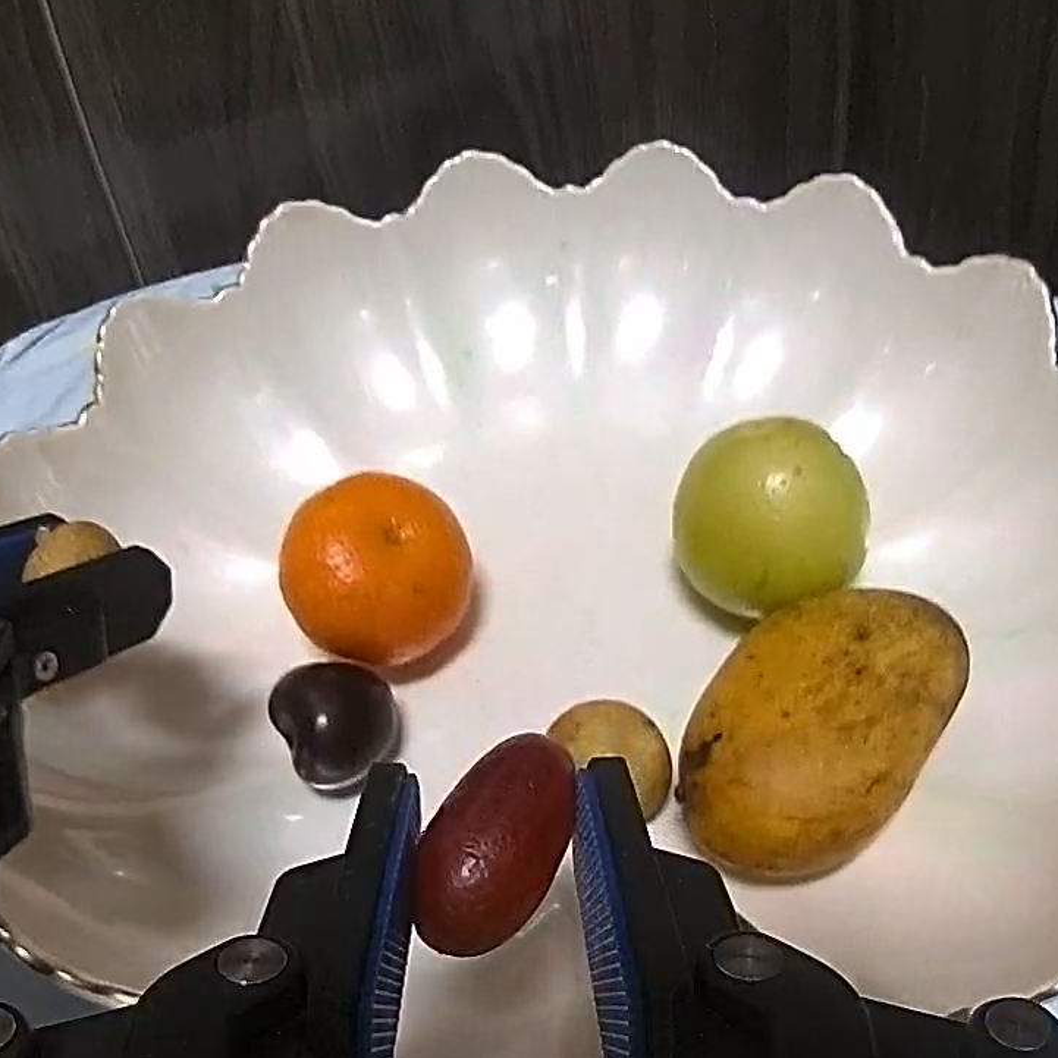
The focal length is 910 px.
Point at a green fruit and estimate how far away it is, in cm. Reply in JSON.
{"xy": [771, 512], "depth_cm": 19.2}
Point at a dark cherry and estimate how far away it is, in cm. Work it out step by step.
Location: (335, 722)
Edge pixels: (288, 749), (393, 696)
Apparent size = sqrt((393 - 288)^2 + (749 - 696)^2) = 118 px
Physical size: about 2.6 cm
Depth = focal length * physical size / apparent size = 910 * 2.6 / 118 = 20.1 cm
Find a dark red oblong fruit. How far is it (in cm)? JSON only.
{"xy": [492, 843], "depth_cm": 10.9}
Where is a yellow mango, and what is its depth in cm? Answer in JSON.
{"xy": [826, 732], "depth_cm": 15.8}
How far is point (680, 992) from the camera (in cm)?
7.6
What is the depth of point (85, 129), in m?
0.37
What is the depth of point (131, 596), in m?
0.16
